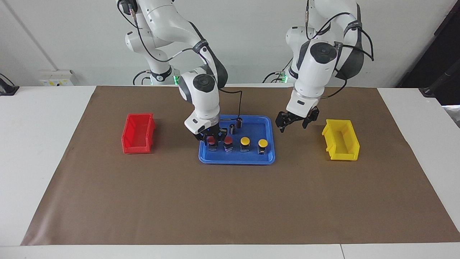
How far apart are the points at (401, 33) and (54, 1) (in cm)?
249.5
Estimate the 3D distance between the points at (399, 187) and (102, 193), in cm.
121.8
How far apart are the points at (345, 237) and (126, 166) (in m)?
0.909
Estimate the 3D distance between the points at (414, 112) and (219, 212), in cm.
114.8
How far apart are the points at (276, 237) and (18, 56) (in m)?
2.275
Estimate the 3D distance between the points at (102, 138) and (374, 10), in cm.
191.2
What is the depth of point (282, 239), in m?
0.790
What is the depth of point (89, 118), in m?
1.092
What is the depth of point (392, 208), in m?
0.867
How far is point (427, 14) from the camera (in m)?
1.595
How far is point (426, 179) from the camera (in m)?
0.947
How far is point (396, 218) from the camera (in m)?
0.844
